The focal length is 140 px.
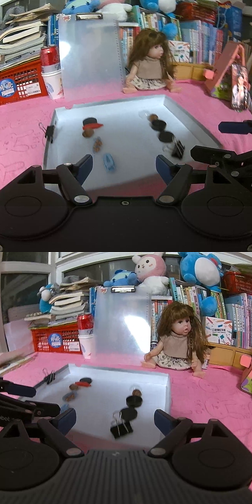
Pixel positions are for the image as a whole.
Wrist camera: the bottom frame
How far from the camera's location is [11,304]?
52.9 cm

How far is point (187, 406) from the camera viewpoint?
0.30 metres

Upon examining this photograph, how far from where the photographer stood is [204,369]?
1.547ft

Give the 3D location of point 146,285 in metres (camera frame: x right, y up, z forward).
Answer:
(0.093, 0.389, 0.514)

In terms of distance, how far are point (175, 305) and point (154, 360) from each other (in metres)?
0.20

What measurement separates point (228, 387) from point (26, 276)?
1.13m

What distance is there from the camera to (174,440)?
6.6 cm

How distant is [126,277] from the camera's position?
1.704 ft

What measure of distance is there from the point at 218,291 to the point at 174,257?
0.943 ft

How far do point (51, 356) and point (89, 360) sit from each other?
0.22 m

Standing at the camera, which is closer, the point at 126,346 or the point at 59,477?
the point at 59,477

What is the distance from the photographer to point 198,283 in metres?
0.45

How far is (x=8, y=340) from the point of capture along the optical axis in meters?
0.56

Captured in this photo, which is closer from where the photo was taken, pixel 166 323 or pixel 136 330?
pixel 166 323

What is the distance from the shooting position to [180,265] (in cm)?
44.5

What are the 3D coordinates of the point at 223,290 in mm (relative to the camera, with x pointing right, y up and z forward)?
(455, 387, 451)
